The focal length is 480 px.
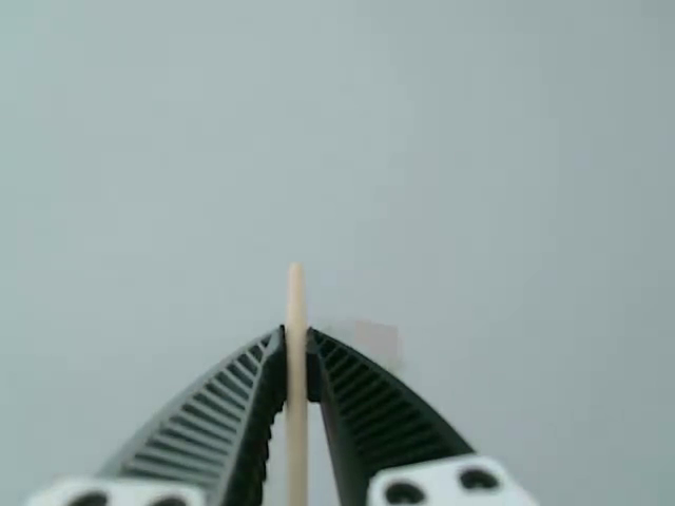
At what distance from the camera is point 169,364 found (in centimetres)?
36.2

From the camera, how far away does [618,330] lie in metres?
0.438

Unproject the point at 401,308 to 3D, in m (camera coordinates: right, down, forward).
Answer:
(0.056, 0.046, 0.410)

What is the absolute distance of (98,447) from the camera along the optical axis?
34.1 cm

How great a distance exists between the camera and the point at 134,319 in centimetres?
36.5

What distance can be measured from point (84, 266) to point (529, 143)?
397 millimetres

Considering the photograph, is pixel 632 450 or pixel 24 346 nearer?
pixel 24 346

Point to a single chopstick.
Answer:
[296,300]

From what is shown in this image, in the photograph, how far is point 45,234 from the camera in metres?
0.374

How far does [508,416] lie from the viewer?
16.55 inches

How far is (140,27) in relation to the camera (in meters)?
0.399

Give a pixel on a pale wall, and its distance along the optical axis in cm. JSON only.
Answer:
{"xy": [475, 158], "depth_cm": 43.4}

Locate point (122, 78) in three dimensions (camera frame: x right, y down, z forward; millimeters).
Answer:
(-176, -146, 396)

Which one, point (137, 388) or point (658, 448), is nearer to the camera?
point (137, 388)

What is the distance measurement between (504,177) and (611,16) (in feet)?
0.651

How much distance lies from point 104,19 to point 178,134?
0.110 meters

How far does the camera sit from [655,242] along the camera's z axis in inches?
17.66

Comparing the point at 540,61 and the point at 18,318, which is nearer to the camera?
the point at 18,318

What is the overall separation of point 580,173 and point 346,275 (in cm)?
24.1
